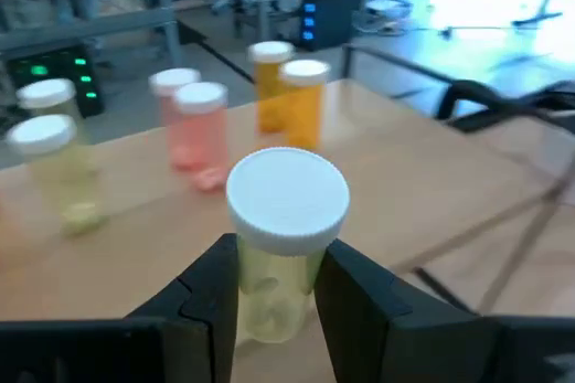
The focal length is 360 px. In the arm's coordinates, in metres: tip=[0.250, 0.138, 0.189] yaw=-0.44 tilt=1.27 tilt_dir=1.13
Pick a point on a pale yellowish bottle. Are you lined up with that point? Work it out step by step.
Pale yellowish bottle: pixel (283, 251)
Where the gripper would land if it went straight down: (272, 250)
Gap right in the picture ≈ -0.001 m
Gap up in the picture ≈ -0.022 m
Picture right, in the arm's axes = (cos(yaw), sin(yaw)) = (cos(-0.44), sin(-0.44)) = (0.905, -0.426)
Picture up, in the arm's axes = (-sin(yaw), cos(yaw)) = (0.426, 0.905)
Move = gap right × picture right + gap up × picture up = -0.001 × (0.905, -0.426) + (-0.022) × (0.426, 0.905) = (-0.010, -0.019) m
Target = tip + move = (0.250, 0.138) + (-0.010, -0.019) = (0.240, 0.119) m
Distance to move = √((-0.010)² + (-0.019)²) = 0.021 m
Lined up (within 0.02 m)? 0.021 ≥ 0.02, so no
